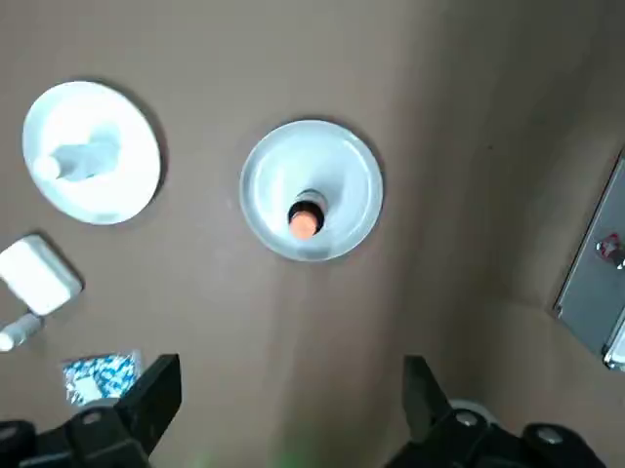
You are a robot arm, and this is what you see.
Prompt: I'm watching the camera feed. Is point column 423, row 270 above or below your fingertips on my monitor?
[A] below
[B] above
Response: B

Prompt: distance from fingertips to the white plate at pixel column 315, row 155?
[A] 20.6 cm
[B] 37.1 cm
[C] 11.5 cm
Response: B

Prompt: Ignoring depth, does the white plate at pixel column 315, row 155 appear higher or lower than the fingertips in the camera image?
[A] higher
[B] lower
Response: A

